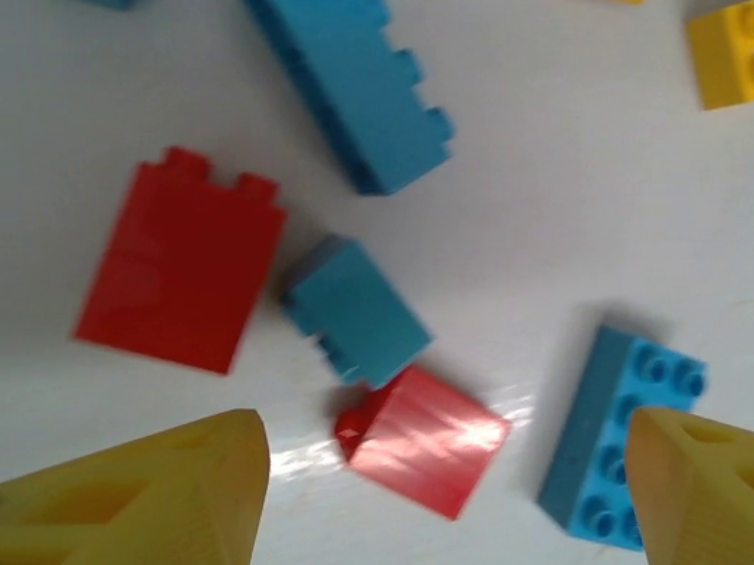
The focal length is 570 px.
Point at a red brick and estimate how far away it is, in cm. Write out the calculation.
Pixel: (422, 437)
Edges: (359, 401), (482, 476)
Span in pixels = √((482 - 359)² + (476 - 401)²) = 144 px
True span ≈ 4.1 cm
Depth = focal length · true span / span in pixels = 570 · 4.1 / 144 = 16.2 cm
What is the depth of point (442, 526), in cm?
17.4
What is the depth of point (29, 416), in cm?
13.6
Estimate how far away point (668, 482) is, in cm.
7.8
